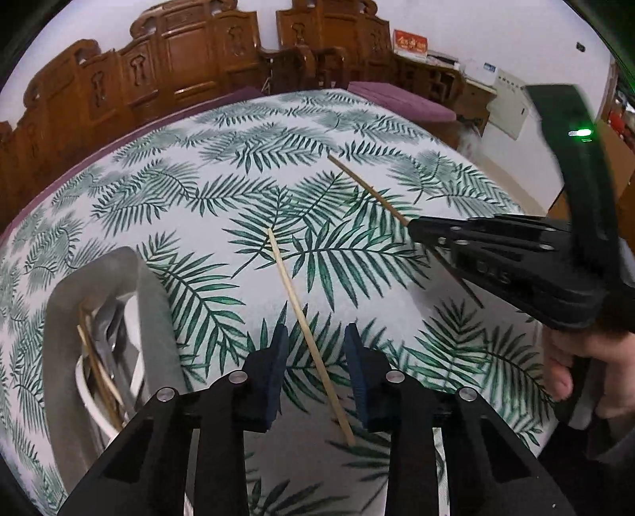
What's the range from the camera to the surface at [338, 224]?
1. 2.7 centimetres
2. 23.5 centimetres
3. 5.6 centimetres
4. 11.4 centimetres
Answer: 2. 23.5 centimetres
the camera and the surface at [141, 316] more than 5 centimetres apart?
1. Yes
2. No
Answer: 1. Yes
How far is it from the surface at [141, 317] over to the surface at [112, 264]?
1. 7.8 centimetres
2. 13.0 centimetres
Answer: 1. 7.8 centimetres
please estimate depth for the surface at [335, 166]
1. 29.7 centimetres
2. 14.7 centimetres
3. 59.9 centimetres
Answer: 1. 29.7 centimetres
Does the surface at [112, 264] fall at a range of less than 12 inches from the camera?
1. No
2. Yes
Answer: 2. Yes
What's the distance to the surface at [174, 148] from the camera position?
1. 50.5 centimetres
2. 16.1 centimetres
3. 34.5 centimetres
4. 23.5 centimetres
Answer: 3. 34.5 centimetres
